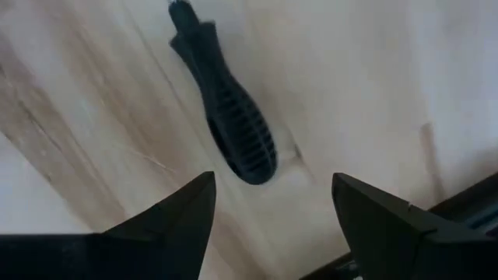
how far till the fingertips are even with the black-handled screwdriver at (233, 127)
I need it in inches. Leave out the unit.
0.8

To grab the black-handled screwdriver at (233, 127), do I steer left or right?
left

